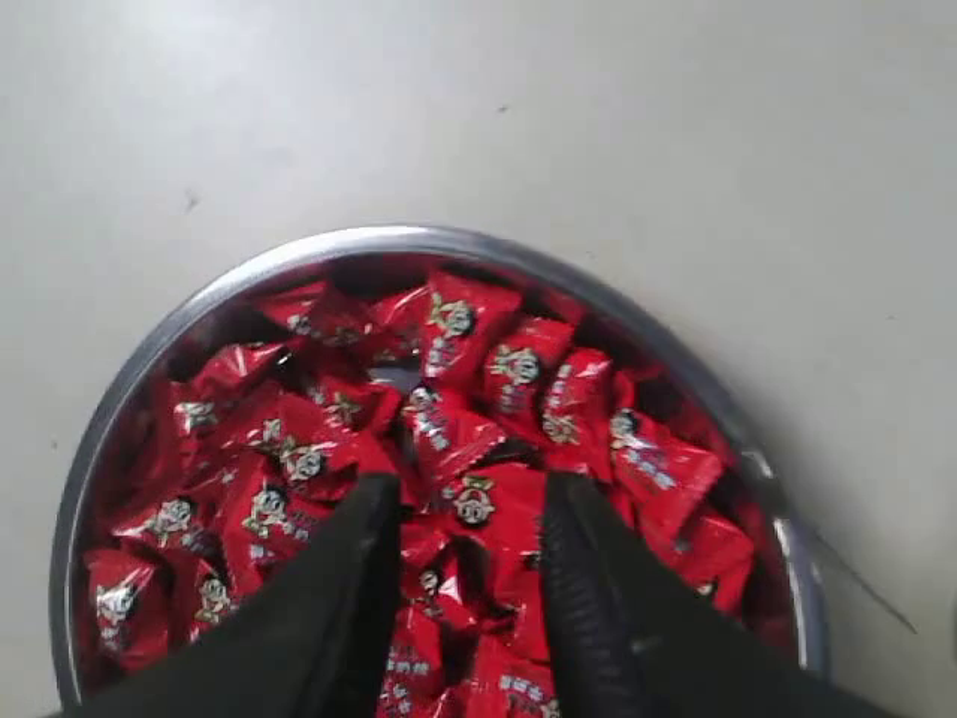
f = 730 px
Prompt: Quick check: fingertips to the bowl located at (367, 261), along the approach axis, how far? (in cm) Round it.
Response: About 12 cm.

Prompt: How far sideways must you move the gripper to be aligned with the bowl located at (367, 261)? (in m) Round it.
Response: 0.03 m left to line up with the bowl located at (367, 261).

